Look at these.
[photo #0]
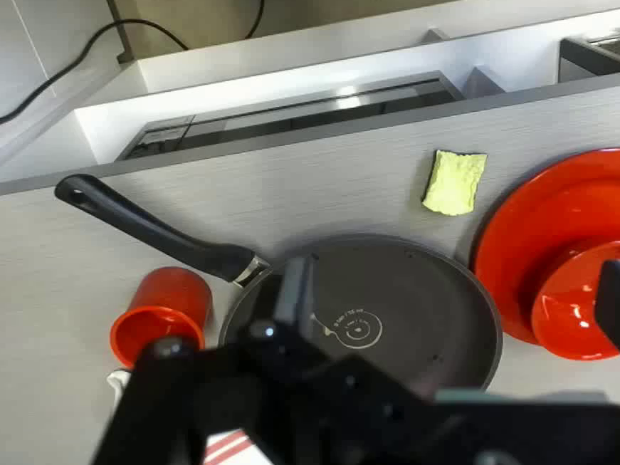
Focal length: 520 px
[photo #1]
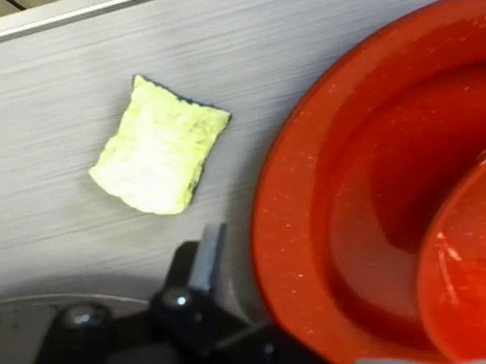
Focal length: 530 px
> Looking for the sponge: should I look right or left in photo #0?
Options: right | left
right
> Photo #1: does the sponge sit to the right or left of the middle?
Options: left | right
left
